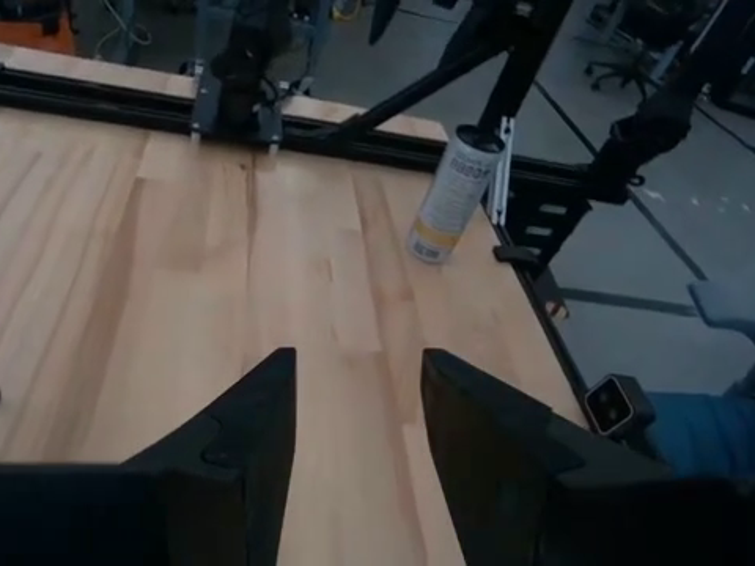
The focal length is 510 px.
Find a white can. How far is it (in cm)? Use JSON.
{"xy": [474, 148], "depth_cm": 52.2}
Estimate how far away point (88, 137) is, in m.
0.649
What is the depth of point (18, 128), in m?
0.631
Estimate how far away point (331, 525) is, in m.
0.373
